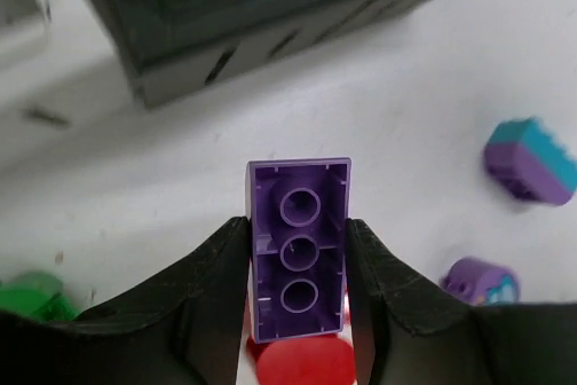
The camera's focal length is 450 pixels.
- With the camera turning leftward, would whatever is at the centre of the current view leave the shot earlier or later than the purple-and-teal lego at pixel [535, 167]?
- Later.
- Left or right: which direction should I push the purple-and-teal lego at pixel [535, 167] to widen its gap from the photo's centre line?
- Right.
